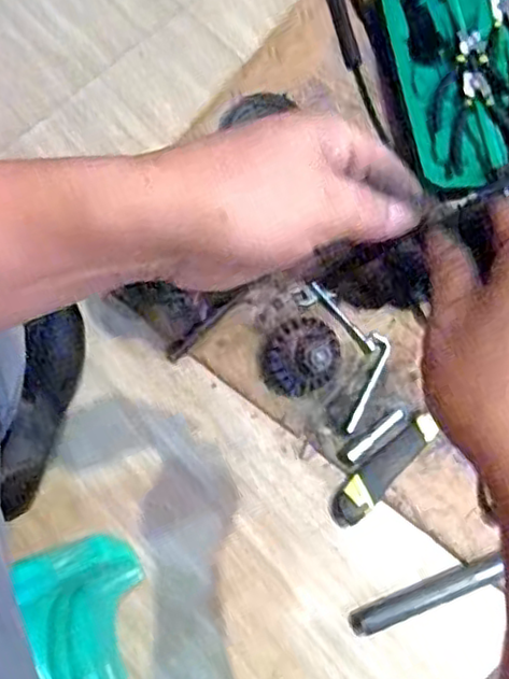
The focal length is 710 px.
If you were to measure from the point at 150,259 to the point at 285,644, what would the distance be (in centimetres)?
55.2

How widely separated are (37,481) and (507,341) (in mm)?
634

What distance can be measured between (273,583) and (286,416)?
0.176 m

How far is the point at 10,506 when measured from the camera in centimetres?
75.1

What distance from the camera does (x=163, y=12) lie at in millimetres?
935

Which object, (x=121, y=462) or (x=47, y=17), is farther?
(x=47, y=17)

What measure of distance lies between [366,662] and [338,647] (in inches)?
1.28

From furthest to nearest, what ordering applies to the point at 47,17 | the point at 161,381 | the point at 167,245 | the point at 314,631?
1. the point at 47,17
2. the point at 161,381
3. the point at 314,631
4. the point at 167,245

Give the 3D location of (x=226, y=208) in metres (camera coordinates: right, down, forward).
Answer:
(-0.010, -0.048, 0.265)

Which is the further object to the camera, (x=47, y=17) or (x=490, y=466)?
(x=47, y=17)

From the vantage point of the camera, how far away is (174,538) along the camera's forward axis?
0.753 metres

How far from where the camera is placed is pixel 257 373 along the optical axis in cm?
78.5

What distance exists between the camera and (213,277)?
29.7 centimetres

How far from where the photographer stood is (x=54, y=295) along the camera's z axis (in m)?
0.298

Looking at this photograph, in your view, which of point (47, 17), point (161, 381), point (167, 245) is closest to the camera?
point (167, 245)

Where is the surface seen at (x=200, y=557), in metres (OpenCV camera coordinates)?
(-0.057, 0.231, 0.745)

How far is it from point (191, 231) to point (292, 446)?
521 mm

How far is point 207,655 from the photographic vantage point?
0.710m

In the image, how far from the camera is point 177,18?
3.047ft

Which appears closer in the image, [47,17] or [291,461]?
[291,461]

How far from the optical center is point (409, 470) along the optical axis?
757 mm

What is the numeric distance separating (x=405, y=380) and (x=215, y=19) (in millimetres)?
520

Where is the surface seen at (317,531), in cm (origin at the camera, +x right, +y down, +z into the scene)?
(6.7, 20.3, 74.2)
